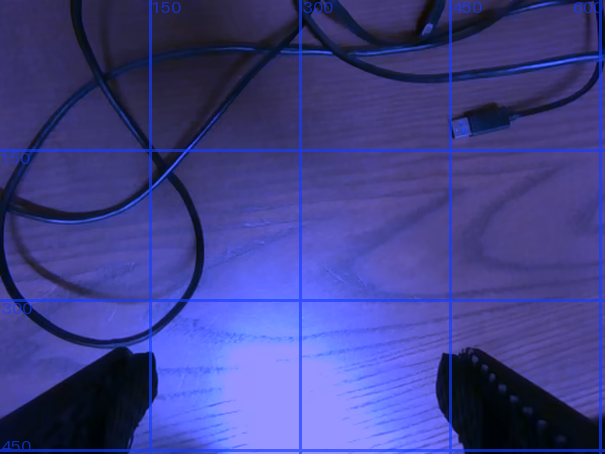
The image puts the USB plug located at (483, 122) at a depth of 278 millimeters.
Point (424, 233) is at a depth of 281 millimeters.
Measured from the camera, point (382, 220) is 274 millimeters away.
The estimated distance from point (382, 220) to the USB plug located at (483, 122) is 96 millimeters.
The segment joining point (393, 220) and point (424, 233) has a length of 24 millimeters.
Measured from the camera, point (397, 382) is 282 millimeters away.
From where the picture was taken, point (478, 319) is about 293 millimeters away.
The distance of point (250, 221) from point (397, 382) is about 150 millimeters.
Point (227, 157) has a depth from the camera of 251 millimeters.
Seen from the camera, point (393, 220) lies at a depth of 276 millimeters.
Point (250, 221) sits 256 millimeters from the camera.
